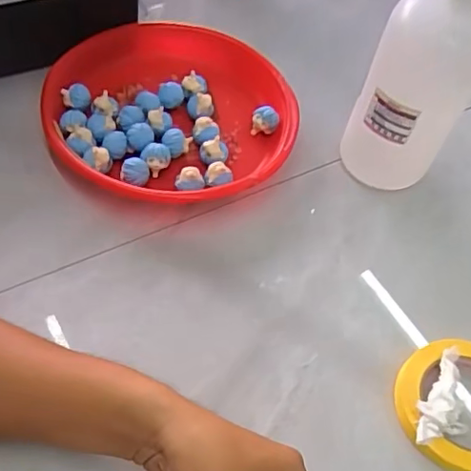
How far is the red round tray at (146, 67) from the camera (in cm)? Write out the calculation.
Endpoints: (40, 116), (300, 116)
Actual span ≈ 27.2 cm
Span in the image = 300 - 40 = 260 px
Focal length ≈ 550 px
Depth = focal length × actual span / span in the image = 550 × 27.2 / 260 = 57.5 cm
